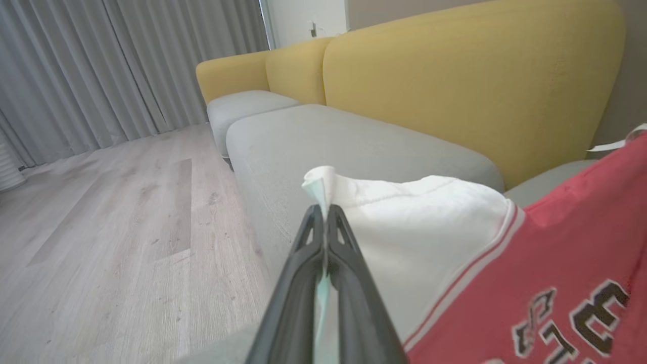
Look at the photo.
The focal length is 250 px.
Check whether the distance from the camera to the spot at pixel <66, 170> is below 3.2 feet. True or false? Answer: False.
distance the spot at pixel <99, 48> and the spot at pixel <314, 53>
(Unit: feet) Round it. Answer: Roughly 8 feet.
The spot at pixel <314, 53> closer than 3.1 feet to the lens? True or false? Answer: False.
Of the two, the spot at pixel <193, 292> and the spot at pixel <181, 101>, which is closest to the camera? Answer: The spot at pixel <193, 292>.
Judging from the image, how far is the spot at pixel <193, 292> from the spot at pixel <348, 90>, in feet? Round it. Answer: Roughly 3 feet.
Find the depth of the spot at pixel <189, 141>. (Unit: feet) Round it. Answer: Roughly 8 feet.
What's the spatial distance between the spot at pixel <189, 141> and the spot at pixel <181, 101>, in feet? Round it. Answer: Roughly 3 feet.
